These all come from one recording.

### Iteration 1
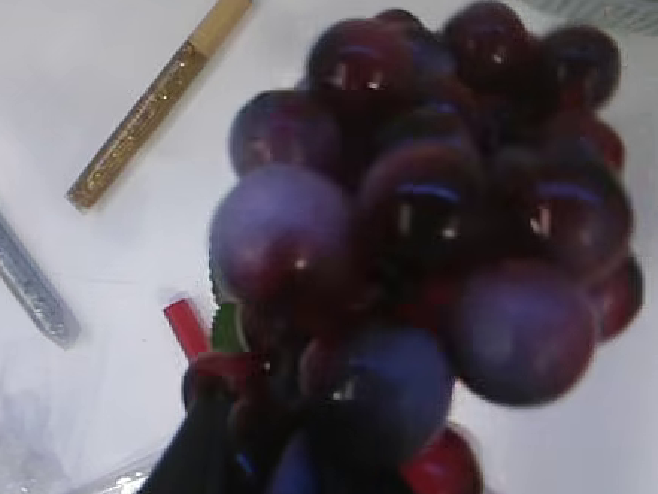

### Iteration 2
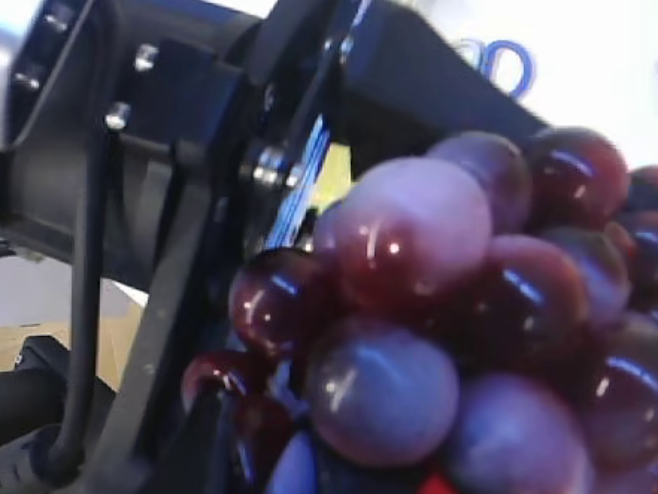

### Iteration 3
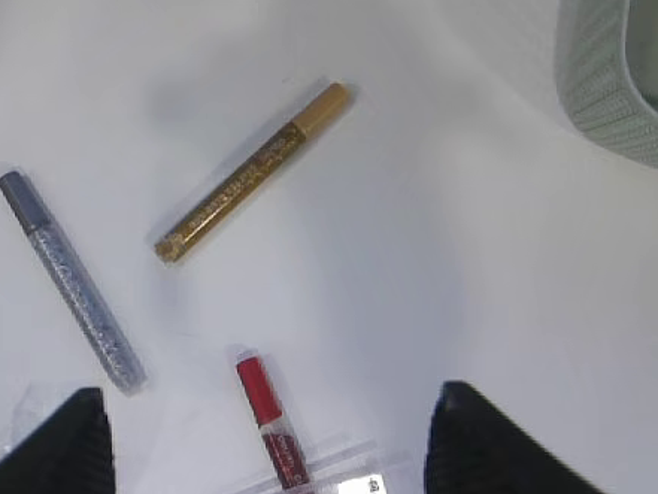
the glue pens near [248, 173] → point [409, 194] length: 86 mm
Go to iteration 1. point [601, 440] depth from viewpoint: 337 mm
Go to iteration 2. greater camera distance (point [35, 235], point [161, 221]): point [35, 235]
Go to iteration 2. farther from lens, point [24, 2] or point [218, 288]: point [218, 288]
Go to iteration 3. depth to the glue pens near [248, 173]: 376 mm
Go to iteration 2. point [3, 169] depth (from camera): 153 mm
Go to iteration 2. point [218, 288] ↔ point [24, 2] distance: 64 mm
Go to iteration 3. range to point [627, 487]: 389 mm
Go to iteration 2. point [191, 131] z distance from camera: 132 mm
